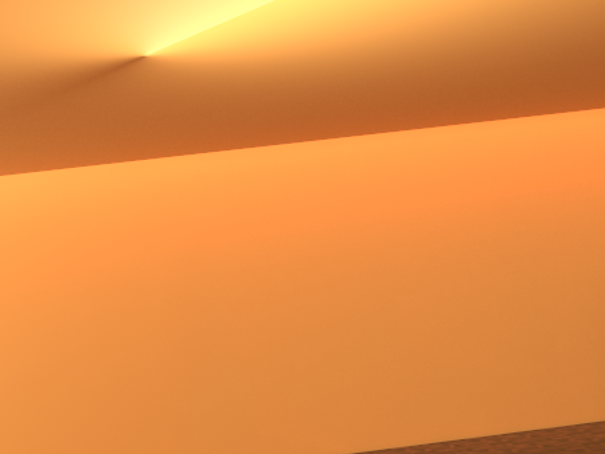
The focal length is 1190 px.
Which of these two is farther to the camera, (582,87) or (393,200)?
(393,200)

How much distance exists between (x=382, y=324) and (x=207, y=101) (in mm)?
2311

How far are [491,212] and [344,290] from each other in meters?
0.94

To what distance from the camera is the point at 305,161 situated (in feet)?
22.1

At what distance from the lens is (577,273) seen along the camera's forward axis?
6.65 metres

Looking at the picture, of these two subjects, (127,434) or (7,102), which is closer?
(7,102)

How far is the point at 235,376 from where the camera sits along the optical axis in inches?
264

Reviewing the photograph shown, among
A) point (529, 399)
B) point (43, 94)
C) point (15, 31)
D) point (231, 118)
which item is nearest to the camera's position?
point (15, 31)

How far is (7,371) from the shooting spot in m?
6.76

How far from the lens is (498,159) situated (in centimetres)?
670

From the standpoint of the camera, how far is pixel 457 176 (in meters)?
6.71

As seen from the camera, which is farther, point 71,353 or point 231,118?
point 71,353

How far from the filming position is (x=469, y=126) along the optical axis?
672cm

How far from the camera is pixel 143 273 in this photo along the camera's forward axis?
6.75 metres

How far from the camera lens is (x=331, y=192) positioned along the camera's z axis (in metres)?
6.73

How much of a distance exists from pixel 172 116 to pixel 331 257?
190 centimetres

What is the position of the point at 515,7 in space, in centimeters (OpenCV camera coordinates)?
(66, -68, 367)

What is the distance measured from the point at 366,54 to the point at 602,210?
294cm

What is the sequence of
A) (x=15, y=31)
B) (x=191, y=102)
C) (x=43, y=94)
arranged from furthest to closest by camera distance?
1. (x=191, y=102)
2. (x=43, y=94)
3. (x=15, y=31)

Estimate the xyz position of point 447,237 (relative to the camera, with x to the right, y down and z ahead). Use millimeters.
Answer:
(816, 57, 6692)

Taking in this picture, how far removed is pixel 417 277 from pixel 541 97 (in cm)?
147

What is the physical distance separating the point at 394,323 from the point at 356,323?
0.21 metres

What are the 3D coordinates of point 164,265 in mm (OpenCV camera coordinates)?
(-759, 215, 6751)
